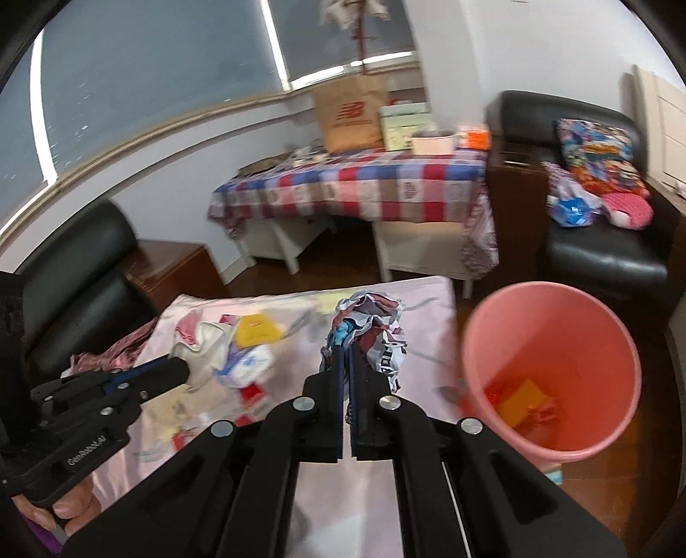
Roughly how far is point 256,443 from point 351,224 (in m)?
1.635

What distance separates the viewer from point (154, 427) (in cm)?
25.4

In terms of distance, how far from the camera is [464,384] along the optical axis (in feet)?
0.686

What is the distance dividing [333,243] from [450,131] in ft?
3.059

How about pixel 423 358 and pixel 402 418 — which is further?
pixel 423 358

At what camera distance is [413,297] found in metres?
0.337

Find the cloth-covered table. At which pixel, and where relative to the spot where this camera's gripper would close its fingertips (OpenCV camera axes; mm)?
(386, 485), offset (35, 136, 46)

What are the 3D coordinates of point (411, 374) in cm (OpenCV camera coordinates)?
(7.1, 9.6, 26.3)

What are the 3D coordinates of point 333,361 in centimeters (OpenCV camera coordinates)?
(-0.4, 3.2, 10.5)

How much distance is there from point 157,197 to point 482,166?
4.493 feet

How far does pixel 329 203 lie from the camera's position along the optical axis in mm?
964

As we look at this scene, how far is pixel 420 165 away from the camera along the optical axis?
0.750 m

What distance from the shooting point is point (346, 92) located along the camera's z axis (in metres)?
1.005

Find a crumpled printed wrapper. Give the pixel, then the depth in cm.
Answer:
[373,330], 13.9 cm

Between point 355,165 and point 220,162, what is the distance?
2.855 ft

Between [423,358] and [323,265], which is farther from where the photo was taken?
[323,265]

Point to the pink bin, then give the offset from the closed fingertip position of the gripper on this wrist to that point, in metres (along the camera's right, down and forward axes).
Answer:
[553, 373], offset (0.323, 0.104, 0.167)

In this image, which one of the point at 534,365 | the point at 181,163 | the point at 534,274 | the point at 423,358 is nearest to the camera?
the point at 423,358

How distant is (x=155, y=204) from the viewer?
3.300 ft

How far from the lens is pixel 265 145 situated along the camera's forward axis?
151.4 cm
